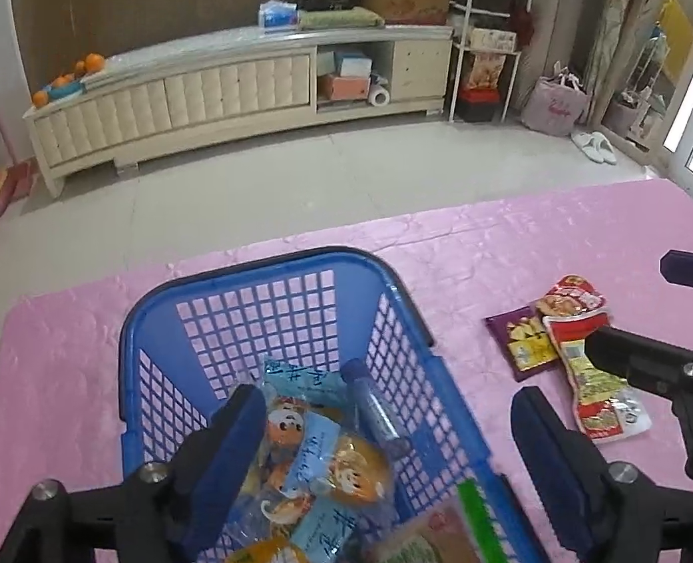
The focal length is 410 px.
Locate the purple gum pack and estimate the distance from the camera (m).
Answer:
[377, 407], 0.257 m

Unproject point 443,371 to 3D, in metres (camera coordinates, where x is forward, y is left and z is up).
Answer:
(0.198, -0.048, -0.045)

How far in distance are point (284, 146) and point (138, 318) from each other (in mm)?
1306

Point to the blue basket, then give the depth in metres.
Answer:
(273,267), 0.247 metres

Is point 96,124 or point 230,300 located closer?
point 230,300

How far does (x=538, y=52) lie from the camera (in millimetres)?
1424

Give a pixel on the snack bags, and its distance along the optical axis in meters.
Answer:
[327,507], 0.224 meters

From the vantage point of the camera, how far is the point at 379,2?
1264mm

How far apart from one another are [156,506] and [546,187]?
1500 mm

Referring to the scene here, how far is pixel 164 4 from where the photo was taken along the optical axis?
3.941ft

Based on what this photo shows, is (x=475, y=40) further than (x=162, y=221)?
Yes

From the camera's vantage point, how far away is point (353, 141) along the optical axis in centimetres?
145.2

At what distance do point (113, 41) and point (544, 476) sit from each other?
5.946 feet

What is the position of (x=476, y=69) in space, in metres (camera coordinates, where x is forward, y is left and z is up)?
(1.450, -0.513, 0.873)

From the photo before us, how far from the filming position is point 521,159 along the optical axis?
4.684 feet

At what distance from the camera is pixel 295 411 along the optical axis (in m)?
0.25

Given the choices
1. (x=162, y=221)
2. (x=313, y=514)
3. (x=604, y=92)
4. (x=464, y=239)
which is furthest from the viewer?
(x=604, y=92)

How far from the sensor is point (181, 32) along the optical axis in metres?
1.31

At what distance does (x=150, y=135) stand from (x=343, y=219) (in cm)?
77.9

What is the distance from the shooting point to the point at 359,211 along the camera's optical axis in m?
1.17
